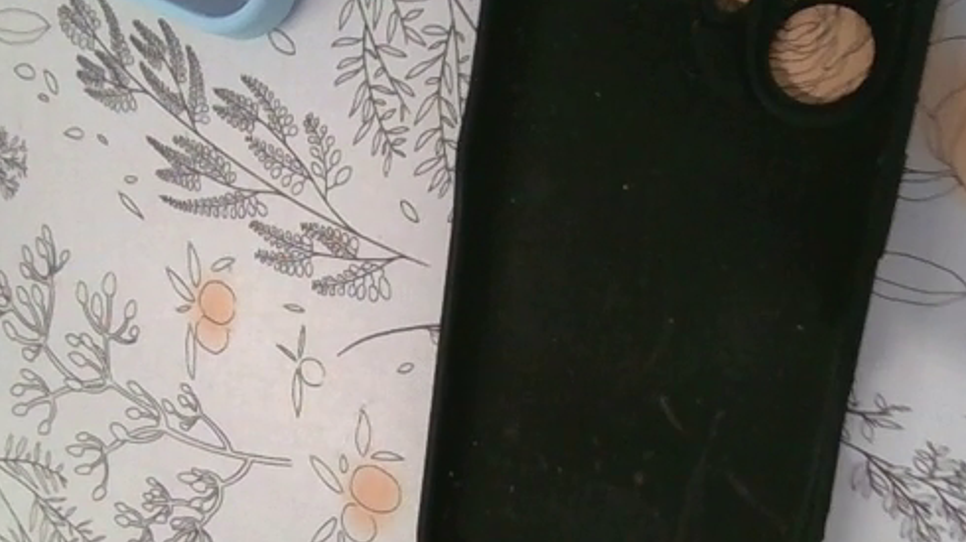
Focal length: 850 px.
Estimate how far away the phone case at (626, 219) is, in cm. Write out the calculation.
True span ≈ 7.6 cm
Endpoints: (458, 184), (872, 271)
Apparent span = √((872 − 458)² + (271 − 184)²) = 423 px
Distance = focal length × true span ÷ apparent span = 850 × 7.6 ÷ 423 = 15.3 cm
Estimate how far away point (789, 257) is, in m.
0.152
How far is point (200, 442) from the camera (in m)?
0.207
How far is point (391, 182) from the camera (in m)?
0.179
